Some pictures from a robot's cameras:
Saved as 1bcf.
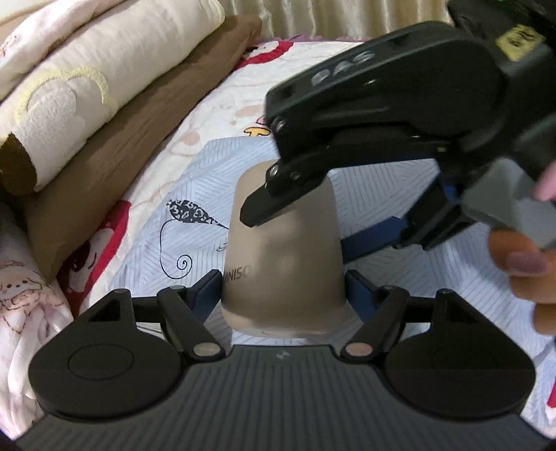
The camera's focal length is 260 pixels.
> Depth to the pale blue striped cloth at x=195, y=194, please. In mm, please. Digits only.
277
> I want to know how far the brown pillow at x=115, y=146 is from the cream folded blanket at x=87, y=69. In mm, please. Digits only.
123
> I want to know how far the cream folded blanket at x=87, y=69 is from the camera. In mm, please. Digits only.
225
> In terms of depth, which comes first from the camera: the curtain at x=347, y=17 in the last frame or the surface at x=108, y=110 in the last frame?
surface at x=108, y=110 in the last frame
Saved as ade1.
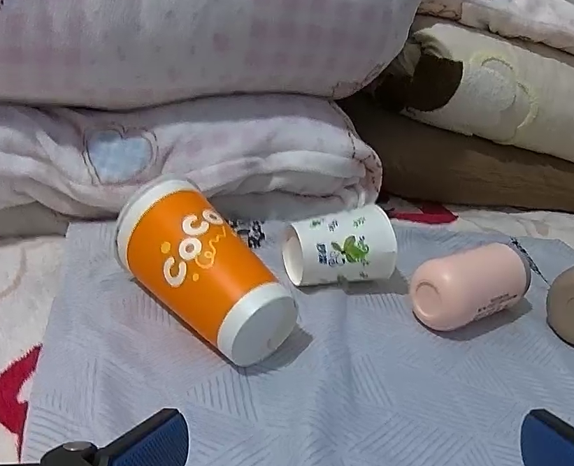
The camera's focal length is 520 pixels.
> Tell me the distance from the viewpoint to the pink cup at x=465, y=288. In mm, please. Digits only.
388
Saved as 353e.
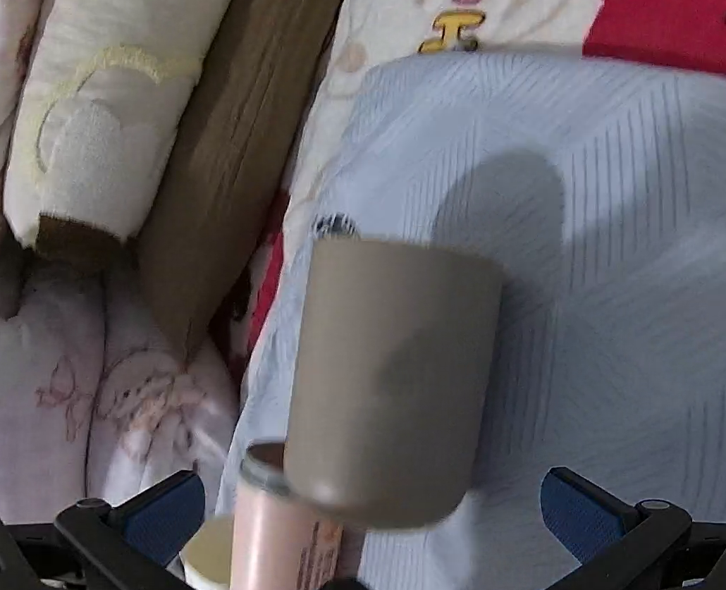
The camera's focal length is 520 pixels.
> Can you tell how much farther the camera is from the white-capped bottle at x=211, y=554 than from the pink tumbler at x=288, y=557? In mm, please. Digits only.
78
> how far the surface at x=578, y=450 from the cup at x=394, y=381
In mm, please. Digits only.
71
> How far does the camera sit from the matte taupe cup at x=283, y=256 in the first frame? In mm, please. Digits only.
126
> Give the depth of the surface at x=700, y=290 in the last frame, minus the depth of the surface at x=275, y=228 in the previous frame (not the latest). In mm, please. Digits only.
-357
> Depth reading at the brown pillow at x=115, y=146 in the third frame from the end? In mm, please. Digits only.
306
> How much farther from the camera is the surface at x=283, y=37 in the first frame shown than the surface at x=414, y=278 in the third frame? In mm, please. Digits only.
694
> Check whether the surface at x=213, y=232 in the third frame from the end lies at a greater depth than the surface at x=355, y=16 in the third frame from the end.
No
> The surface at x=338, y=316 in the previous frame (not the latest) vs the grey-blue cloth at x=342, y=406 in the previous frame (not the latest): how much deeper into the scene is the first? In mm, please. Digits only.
86
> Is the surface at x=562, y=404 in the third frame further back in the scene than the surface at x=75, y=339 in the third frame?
No
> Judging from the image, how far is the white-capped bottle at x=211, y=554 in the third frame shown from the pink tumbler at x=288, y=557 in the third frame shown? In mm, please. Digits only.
112
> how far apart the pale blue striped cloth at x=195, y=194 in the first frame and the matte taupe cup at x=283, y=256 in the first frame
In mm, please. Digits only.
184
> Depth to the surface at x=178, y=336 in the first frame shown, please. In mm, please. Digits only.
65
